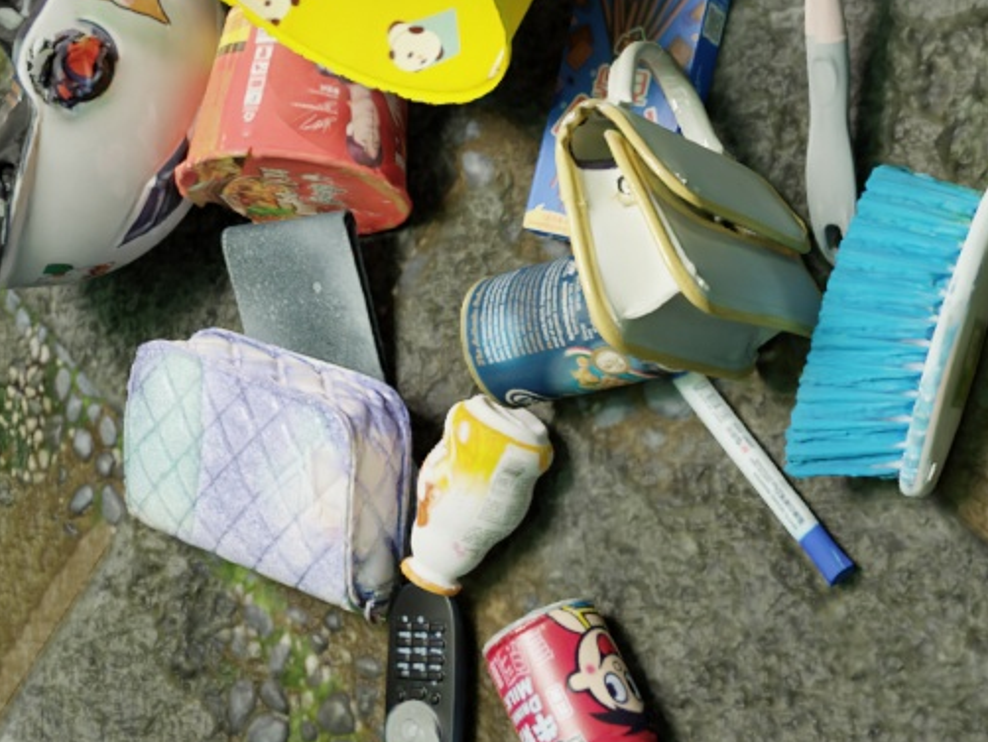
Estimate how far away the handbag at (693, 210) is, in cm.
89.1
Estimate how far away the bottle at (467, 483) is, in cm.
99.9
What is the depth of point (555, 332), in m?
0.925
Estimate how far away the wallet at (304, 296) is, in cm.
108.7
